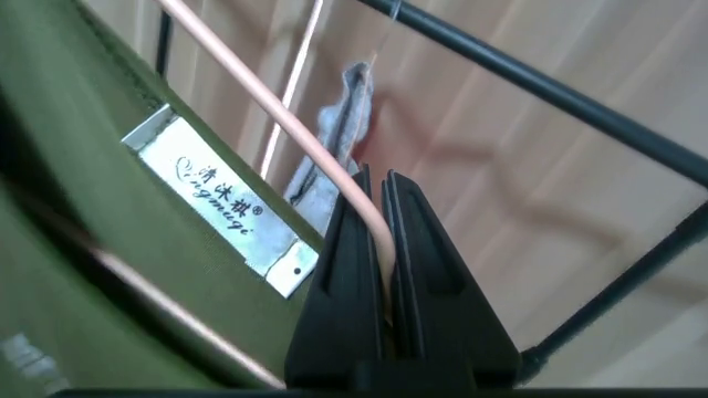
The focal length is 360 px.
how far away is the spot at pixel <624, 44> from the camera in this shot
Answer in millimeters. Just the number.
481
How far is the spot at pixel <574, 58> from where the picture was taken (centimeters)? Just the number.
51.1
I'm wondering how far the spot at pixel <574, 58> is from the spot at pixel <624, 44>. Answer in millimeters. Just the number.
58
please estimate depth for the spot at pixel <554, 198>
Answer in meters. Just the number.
0.601
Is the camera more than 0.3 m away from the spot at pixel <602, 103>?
Yep.
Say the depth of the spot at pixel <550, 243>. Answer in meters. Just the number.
0.640
